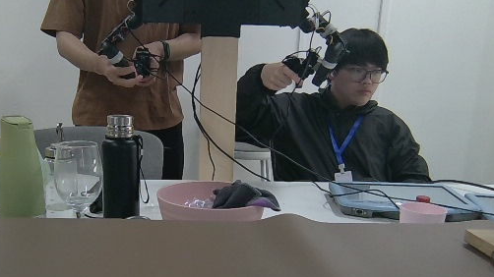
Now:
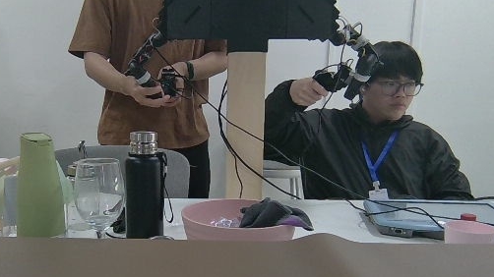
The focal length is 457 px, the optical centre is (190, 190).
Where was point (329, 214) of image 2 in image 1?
[296, 195]
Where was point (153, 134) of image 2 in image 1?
[129, 117]
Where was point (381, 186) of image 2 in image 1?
[346, 168]
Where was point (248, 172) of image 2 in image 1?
[220, 154]
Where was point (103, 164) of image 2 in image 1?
[82, 147]
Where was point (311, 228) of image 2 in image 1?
[278, 209]
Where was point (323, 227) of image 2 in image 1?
[290, 208]
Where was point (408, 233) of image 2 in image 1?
[369, 213]
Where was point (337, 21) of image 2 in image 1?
[306, 8]
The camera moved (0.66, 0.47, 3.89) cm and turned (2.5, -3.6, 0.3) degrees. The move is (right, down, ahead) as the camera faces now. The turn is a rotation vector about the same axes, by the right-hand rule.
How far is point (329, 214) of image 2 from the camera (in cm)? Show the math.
Same point in image 1: (296, 195)
Lens distortion: small
Corrected for the turn = (296, 195) rotated by (-2.5, 3.6, -0.3) degrees = (327, 215)
Shift in x = 327 - 329 = -2 px, too small to triangulate
Depth by eye ≈ 113.9 cm
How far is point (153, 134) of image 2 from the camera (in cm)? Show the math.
Same point in image 1: (129, 117)
Lens distortion: small
Corrected for the turn = (129, 117) rotated by (-2.5, 3.6, -0.3) degrees = (158, 138)
Shift in x = 158 - 153 = 5 px, too small to triangulate
Depth by eye ≈ 81.5 cm
